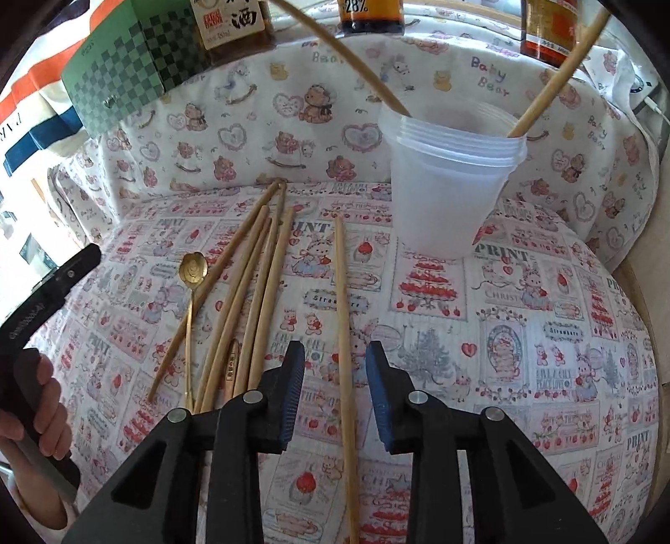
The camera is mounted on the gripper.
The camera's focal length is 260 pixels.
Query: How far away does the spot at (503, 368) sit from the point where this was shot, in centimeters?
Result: 13.0 cm.
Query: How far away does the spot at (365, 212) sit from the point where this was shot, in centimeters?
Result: 22.1 cm.
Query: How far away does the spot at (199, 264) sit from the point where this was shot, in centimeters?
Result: 18.9 cm.
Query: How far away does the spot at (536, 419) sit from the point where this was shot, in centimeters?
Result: 10.5 cm.
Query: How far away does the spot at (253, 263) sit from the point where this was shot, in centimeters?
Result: 19.9 cm.
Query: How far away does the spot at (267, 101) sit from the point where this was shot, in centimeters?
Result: 18.3 cm.
